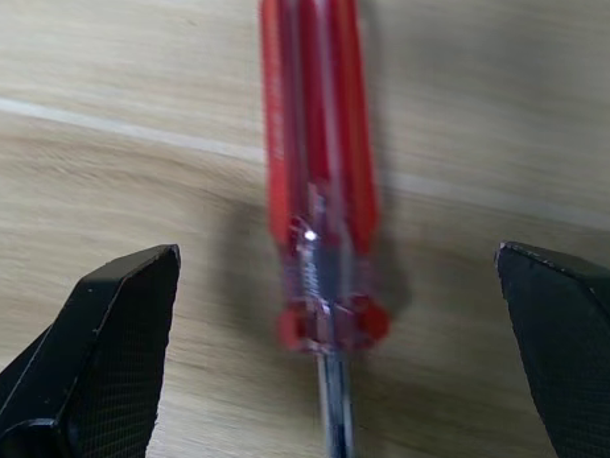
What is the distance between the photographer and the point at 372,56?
0.449 ft

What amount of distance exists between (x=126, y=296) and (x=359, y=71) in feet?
0.238

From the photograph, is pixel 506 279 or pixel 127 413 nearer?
pixel 127 413

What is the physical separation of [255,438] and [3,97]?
0.358 ft

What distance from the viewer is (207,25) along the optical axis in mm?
139

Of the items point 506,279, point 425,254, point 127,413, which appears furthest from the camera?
point 425,254

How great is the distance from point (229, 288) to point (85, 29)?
0.084m

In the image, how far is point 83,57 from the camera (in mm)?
137

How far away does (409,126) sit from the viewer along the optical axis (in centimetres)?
13.2

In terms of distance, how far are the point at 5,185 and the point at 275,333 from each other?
7.8cm

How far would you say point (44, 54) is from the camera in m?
0.138

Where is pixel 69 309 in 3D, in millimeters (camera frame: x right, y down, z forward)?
(-32, 11, 70)

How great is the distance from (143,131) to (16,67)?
0.138 ft

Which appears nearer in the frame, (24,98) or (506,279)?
(506,279)

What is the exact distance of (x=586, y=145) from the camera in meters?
0.129

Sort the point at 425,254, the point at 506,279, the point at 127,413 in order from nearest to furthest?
the point at 127,413 → the point at 506,279 → the point at 425,254

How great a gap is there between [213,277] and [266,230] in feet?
0.055

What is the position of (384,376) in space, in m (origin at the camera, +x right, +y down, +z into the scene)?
(0.017, 0.032, 0.115)

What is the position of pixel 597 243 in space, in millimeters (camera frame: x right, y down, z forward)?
(69, 3, 122)

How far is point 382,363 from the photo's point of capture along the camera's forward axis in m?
0.116

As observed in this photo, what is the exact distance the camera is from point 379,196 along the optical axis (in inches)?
4.98

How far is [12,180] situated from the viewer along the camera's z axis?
129 millimetres

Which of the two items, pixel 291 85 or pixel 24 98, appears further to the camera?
pixel 24 98
